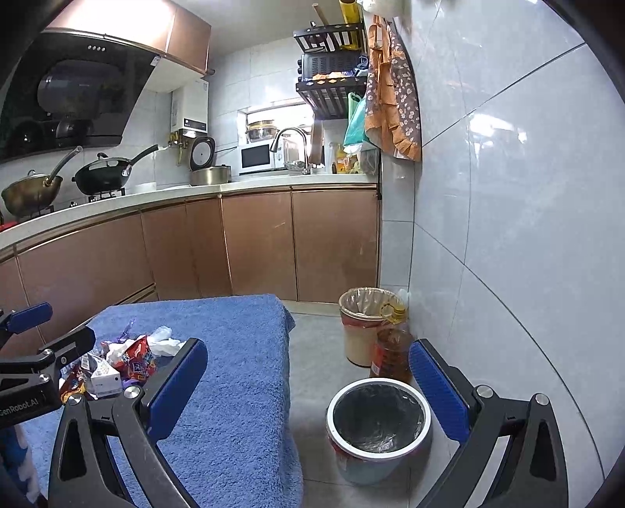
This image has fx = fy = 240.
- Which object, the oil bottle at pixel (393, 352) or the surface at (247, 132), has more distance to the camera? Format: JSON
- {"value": "surface at (247, 132)"}
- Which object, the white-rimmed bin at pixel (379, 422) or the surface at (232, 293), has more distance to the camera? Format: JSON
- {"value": "surface at (232, 293)"}
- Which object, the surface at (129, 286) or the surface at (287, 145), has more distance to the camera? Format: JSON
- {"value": "surface at (287, 145)"}
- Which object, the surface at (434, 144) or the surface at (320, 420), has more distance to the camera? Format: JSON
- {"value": "surface at (320, 420)"}
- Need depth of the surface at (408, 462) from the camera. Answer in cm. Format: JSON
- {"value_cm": 50.3}
